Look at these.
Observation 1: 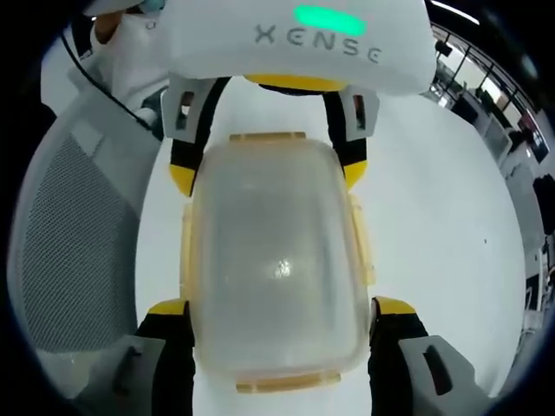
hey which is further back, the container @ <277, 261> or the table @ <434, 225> the table
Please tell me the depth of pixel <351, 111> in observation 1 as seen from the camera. approx. 93 millimeters
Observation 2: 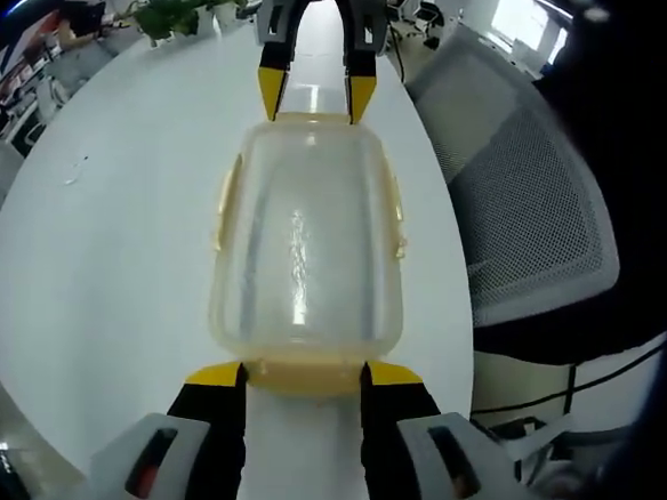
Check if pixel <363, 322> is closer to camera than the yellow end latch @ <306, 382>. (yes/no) no
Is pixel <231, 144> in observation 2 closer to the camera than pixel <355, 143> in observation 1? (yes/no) no
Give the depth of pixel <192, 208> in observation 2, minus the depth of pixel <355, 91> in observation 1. 148 millimeters
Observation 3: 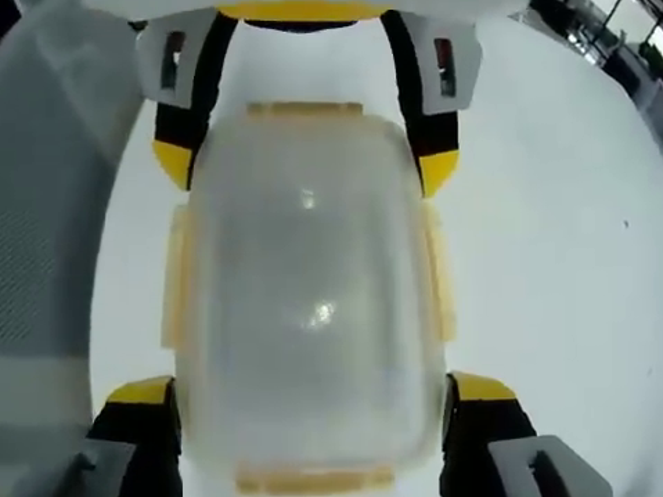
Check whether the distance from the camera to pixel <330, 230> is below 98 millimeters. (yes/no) no
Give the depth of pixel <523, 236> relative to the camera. approx. 216 millimeters
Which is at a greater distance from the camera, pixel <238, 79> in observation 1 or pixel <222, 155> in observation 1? pixel <238, 79> in observation 1
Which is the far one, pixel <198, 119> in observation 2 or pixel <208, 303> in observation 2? pixel <198, 119> in observation 2
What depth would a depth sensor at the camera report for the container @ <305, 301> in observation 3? approx. 116 millimeters
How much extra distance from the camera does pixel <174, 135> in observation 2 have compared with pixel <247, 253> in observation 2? approx. 87 millimeters
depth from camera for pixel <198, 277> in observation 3 approx. 113 millimeters
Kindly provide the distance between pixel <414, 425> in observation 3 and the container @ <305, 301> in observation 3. approx. 73 millimeters
